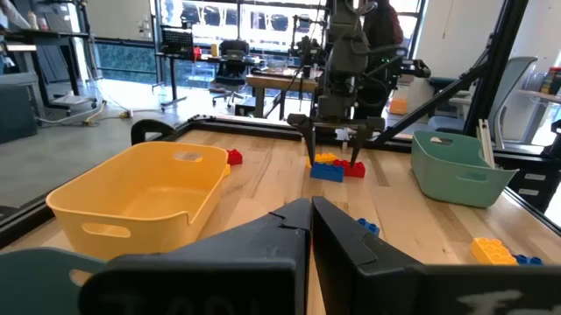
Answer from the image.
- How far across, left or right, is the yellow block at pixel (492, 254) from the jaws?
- right: 24.7 centimeters
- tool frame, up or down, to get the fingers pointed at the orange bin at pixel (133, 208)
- down
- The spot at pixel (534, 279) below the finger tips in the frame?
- yes
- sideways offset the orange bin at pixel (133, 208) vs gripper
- left: 22.5 centimeters
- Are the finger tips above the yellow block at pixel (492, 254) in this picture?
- yes
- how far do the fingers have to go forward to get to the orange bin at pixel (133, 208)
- 25.8 centimeters
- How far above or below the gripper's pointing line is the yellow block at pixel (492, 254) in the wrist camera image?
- down: 17.2 centimeters
